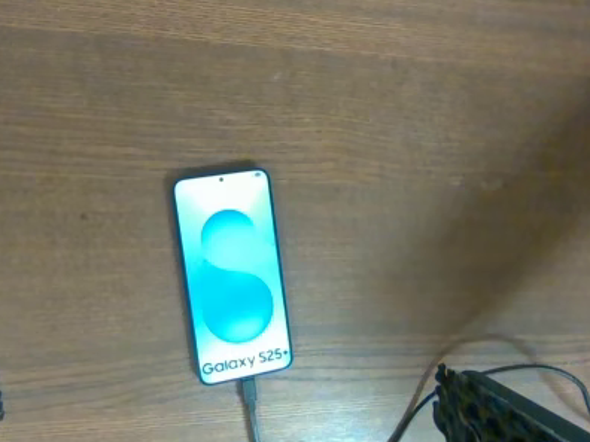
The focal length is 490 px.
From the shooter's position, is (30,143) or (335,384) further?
(335,384)

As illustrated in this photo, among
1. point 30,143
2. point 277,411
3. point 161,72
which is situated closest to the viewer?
point 30,143

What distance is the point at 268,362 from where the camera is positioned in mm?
376

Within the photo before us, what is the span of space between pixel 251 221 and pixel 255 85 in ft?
0.35

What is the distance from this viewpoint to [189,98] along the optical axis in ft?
1.18

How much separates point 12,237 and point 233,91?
19.4 centimetres

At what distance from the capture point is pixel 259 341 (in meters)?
0.37

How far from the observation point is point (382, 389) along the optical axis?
16.67 inches

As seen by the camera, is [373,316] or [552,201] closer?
[373,316]

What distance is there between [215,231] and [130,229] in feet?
0.21

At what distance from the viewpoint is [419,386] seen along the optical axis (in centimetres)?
43.6

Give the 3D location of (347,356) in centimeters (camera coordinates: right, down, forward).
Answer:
(4.2, 11.2, 41.1)

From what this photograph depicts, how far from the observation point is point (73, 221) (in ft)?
1.08

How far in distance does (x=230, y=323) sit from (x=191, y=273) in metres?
0.05

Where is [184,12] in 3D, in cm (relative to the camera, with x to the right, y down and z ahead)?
(-8.4, -15.7, 35.5)

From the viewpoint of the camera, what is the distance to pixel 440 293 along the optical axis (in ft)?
1.45

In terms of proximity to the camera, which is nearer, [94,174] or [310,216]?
[94,174]

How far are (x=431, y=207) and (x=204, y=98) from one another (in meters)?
0.21

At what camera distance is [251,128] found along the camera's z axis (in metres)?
0.38

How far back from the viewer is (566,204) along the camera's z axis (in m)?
0.49

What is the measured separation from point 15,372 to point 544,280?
460 millimetres

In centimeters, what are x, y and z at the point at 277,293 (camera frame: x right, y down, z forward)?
(-1.5, 5.7, 37.7)

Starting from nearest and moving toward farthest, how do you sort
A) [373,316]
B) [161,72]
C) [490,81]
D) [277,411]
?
[161,72], [277,411], [373,316], [490,81]
